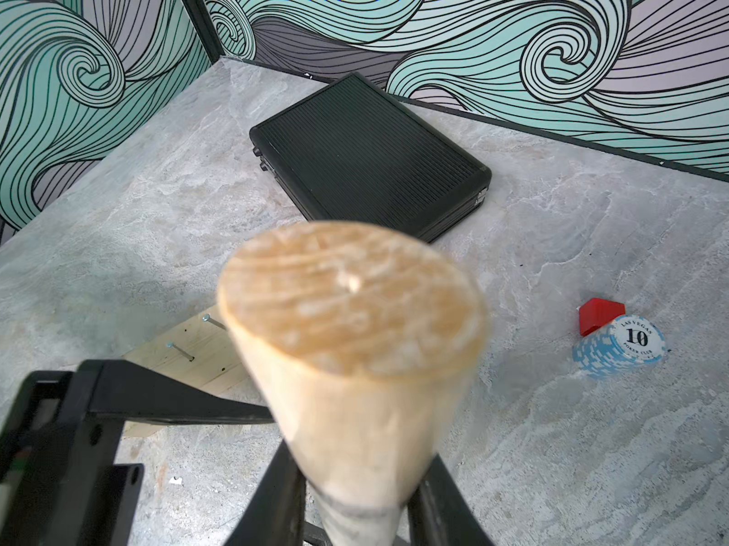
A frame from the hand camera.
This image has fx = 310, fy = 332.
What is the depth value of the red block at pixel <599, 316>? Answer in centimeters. 33.2 cm
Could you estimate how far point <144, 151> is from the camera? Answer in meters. 0.544 m
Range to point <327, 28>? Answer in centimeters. 59.8 cm
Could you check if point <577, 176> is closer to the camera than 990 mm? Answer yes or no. yes
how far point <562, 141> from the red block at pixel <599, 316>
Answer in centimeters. 32.8 cm
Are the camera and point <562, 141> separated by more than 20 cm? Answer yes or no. yes
